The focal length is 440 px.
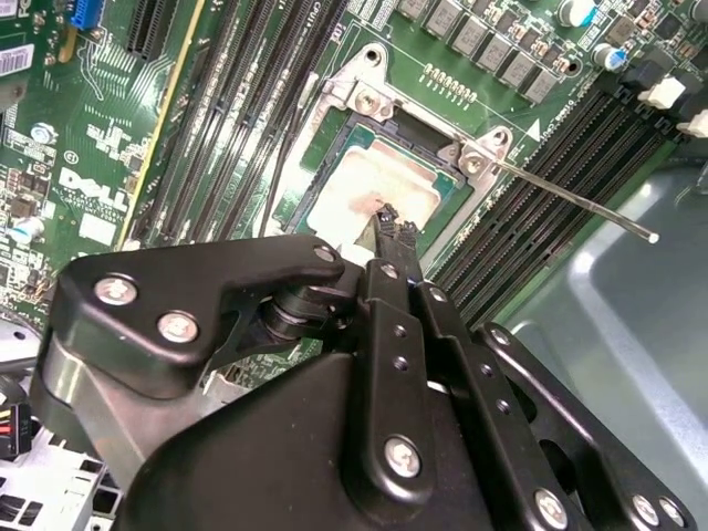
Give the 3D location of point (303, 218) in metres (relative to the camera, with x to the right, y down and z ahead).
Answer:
(-0.020, -0.018, 0.178)

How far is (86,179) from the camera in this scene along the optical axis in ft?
0.564

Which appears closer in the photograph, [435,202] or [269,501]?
[269,501]

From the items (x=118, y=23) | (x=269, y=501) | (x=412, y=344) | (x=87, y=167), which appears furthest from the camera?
(x=87, y=167)

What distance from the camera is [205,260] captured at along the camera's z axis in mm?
90

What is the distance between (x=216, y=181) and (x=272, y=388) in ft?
0.384

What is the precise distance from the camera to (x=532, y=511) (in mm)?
64

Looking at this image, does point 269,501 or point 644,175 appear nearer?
point 269,501

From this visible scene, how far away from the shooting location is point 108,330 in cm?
6.5

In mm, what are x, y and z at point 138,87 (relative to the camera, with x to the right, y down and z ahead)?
(-75, -61, 153)

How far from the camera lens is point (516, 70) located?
145 millimetres

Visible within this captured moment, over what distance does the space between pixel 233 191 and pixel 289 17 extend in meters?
0.066

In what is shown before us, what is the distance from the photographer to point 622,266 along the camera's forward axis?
6.94 inches

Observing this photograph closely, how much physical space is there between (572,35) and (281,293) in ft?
0.424

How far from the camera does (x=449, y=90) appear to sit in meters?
0.154

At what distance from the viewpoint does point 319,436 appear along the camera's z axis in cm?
6.8

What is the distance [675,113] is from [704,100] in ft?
0.038

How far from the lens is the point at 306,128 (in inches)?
6.35

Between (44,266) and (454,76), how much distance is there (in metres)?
0.190

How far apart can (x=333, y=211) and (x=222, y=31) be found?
0.237 feet

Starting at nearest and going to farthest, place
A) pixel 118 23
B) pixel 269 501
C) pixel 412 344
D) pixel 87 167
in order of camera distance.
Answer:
pixel 269 501 → pixel 412 344 → pixel 118 23 → pixel 87 167

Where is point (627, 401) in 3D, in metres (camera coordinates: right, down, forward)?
(0.093, 0.047, 0.147)

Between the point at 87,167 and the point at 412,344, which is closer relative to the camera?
the point at 412,344
